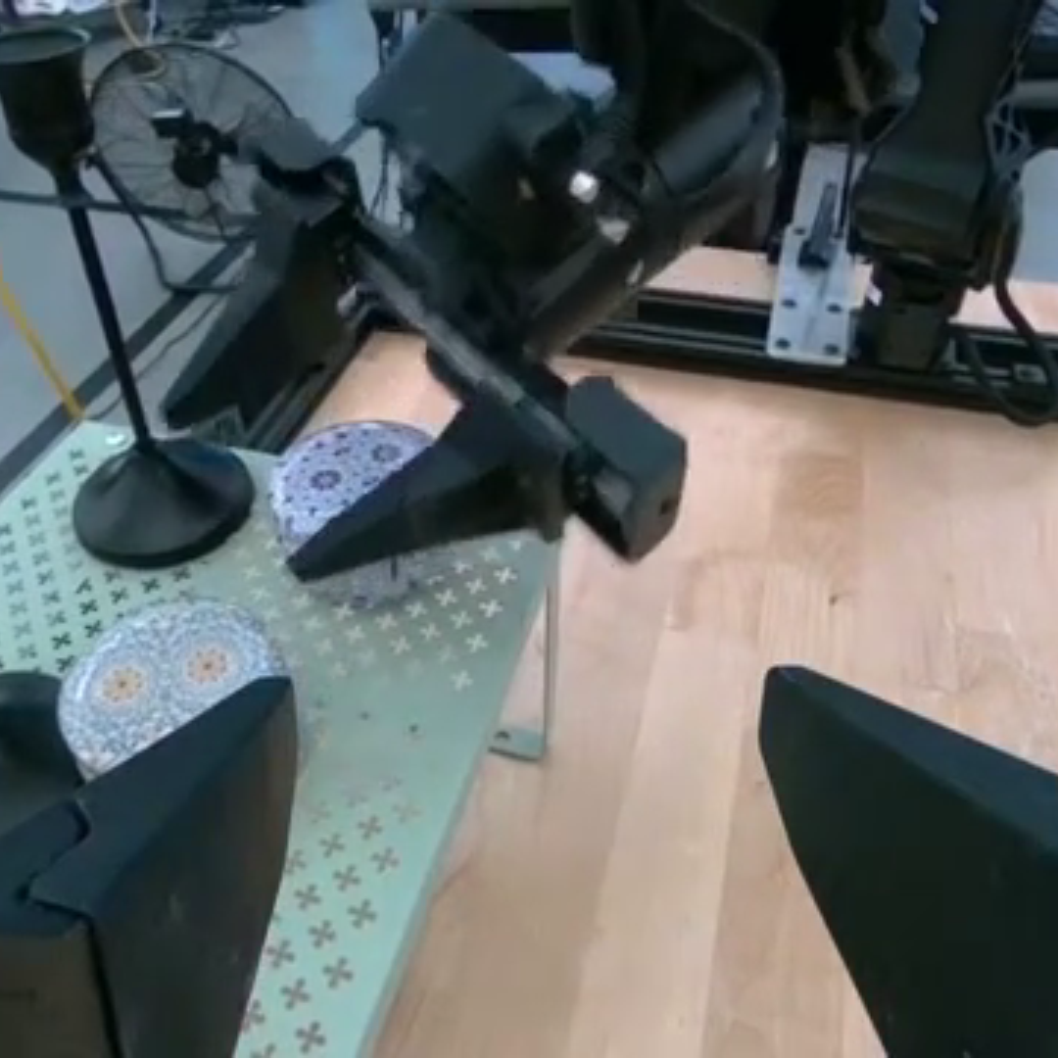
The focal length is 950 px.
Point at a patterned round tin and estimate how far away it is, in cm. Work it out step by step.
Position in the image: (186, 648)
Opposite edges: (60, 724), (254, 620)
Apparent size = sqrt((254 - 60)**2 + (724 - 620)**2) = 220 px
Actual size ~ 5.9 cm
Depth = focal length * actual size / apparent size = 950 * 5.9 / 220 = 25.5 cm
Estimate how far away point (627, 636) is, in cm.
48.5
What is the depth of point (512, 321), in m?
0.274
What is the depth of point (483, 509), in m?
0.278
